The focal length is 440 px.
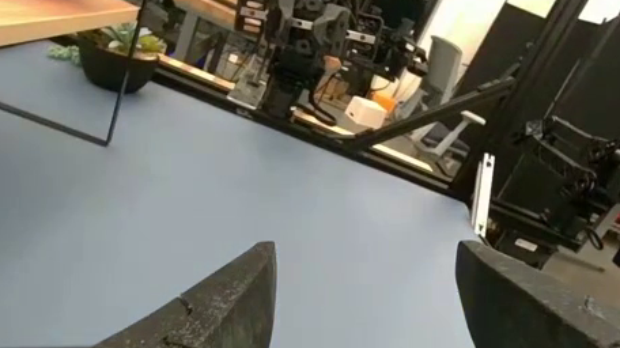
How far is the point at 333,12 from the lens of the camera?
1.868 ft

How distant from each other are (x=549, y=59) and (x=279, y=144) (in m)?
0.487

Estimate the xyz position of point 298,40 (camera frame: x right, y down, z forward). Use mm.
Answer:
(-14, -171, 568)

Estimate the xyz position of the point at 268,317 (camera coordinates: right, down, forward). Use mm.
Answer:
(-9, 31, 94)

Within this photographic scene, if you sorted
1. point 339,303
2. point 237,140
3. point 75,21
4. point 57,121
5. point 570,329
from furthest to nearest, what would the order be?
point 237,140 > point 57,121 > point 339,303 > point 75,21 > point 570,329

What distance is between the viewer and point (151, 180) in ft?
1.593

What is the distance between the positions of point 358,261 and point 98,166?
302 millimetres

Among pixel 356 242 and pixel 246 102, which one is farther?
pixel 246 102

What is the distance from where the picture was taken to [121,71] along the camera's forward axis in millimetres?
636

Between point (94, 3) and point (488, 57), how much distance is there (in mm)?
4311

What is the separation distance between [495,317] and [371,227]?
532 mm

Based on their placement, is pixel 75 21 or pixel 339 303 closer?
pixel 75 21

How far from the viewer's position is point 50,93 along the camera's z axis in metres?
0.575

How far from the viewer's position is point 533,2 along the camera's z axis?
15.248 feet

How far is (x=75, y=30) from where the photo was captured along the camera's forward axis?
1.076ft

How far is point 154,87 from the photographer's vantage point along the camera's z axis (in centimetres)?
75.8

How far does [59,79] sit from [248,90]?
33.5 cm

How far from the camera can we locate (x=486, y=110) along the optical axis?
80.3 centimetres

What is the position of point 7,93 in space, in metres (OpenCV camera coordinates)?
(-0.352, -0.094, 0.525)

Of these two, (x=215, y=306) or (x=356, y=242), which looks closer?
(x=215, y=306)

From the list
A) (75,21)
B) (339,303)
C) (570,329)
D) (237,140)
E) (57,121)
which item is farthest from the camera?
(237,140)

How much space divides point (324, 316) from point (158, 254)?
155mm

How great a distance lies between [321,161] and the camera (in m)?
0.773
